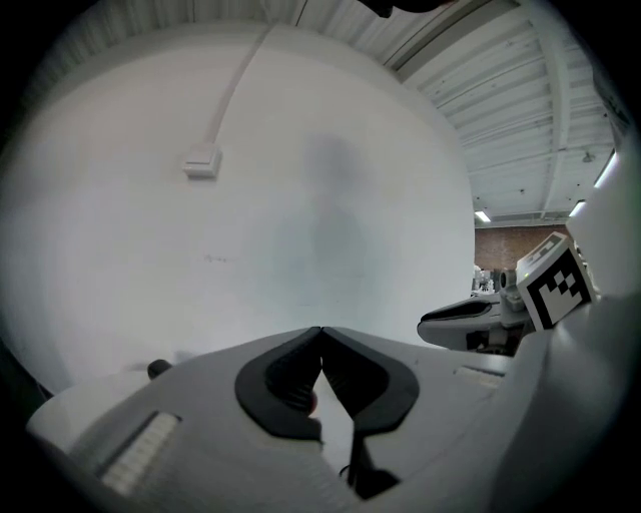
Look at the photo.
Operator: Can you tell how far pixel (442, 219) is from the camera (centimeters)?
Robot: roughly 76.3 cm
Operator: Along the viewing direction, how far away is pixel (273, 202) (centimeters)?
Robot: roughly 41.0 cm
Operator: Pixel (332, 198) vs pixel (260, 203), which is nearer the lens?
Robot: pixel (260, 203)
